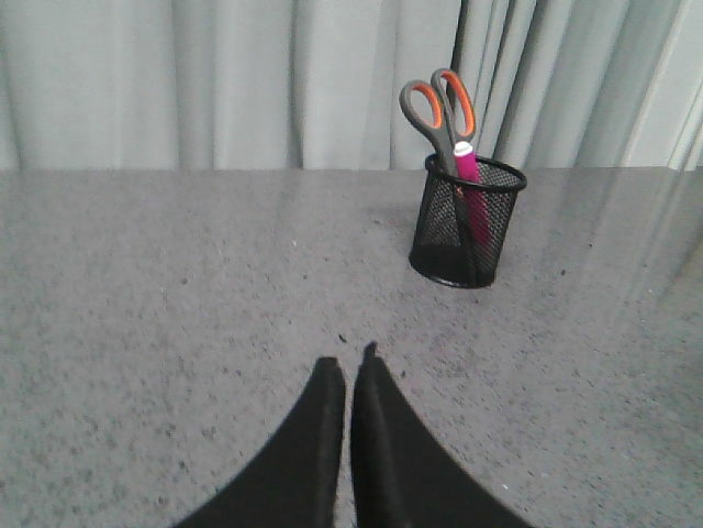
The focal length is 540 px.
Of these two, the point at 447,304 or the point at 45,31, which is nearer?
the point at 447,304

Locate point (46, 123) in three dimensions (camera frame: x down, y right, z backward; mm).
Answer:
(-118, -305, -546)

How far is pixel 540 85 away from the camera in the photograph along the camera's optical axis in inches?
32.03

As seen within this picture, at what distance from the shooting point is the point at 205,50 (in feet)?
1.882

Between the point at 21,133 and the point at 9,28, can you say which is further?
the point at 21,133

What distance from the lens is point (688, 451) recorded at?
1.096 ft

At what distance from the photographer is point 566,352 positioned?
1.348 ft

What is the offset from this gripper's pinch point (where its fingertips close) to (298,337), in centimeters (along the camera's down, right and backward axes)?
(3.4, -3.8, -26.5)

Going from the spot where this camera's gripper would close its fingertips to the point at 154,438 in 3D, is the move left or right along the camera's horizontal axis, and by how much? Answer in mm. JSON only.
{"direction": "left", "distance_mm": 102}

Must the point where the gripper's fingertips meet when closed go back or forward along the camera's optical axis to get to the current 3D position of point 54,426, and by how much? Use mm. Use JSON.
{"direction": "forward", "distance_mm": 166}

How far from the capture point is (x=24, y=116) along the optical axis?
53.8 centimetres

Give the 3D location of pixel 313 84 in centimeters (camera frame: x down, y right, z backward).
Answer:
(-18.8, -4.6, -64.5)

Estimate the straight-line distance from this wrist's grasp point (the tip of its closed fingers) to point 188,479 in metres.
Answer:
0.187

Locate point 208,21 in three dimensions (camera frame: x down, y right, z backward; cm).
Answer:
(-22.6, -14.8, -56.0)

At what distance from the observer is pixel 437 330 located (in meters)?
0.413

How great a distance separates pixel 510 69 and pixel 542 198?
207mm

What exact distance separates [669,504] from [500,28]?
628mm

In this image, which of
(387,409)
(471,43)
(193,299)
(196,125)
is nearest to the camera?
(387,409)

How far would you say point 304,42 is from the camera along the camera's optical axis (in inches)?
24.65

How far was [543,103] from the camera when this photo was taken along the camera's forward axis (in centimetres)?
83.4

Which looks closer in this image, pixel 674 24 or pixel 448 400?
pixel 448 400

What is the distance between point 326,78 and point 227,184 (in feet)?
0.565

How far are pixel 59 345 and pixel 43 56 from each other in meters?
0.320

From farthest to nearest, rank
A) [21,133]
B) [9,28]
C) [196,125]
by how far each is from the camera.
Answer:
[196,125]
[21,133]
[9,28]

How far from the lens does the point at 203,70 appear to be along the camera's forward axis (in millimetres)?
584

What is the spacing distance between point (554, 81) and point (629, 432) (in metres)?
0.636

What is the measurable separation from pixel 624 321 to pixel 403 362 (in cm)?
21.7
